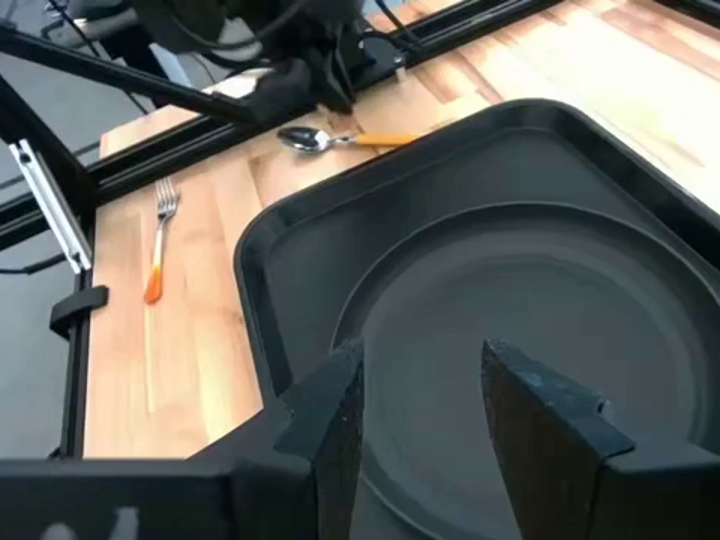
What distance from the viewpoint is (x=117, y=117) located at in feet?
8.400

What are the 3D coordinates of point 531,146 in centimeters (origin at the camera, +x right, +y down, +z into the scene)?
(16.9, -12.1, 46.9)

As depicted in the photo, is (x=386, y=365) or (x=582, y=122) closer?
(x=386, y=365)

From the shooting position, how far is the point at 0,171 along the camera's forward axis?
2.765 m

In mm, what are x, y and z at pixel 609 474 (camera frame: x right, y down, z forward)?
(30, 25, 56)

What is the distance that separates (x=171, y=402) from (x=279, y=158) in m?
0.303

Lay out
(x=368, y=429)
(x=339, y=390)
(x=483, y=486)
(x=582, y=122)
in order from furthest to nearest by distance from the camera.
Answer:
(x=582, y=122) → (x=368, y=429) → (x=483, y=486) → (x=339, y=390)

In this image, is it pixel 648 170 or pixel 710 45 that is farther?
pixel 710 45

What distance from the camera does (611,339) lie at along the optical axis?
12.45 inches

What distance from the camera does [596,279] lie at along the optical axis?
35.4 cm

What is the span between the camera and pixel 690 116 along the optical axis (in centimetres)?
43.6

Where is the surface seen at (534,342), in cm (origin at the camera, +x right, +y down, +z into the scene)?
(12.2, 5.1, 33.3)

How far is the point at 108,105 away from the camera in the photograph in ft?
8.794

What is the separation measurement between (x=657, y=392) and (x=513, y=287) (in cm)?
12.1

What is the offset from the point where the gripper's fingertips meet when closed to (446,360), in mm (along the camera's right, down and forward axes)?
(46, 46, 238)

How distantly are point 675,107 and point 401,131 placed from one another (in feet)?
0.898

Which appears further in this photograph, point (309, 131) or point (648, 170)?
point (309, 131)

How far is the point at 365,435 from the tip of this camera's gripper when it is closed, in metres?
0.236

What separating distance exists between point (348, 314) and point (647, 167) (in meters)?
0.270

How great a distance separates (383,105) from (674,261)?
1.250ft

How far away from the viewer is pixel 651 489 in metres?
0.050

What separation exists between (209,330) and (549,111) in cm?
38.4

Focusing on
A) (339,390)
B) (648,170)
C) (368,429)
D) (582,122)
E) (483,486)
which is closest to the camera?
(339,390)

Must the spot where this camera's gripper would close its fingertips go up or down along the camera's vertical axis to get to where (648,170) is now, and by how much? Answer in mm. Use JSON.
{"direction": "up", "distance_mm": 100}

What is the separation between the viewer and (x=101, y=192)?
24.30 inches

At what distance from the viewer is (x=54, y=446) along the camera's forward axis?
1.371ft

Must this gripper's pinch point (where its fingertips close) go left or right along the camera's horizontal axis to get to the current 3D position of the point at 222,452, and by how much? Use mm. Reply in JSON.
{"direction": "left", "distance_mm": 33}
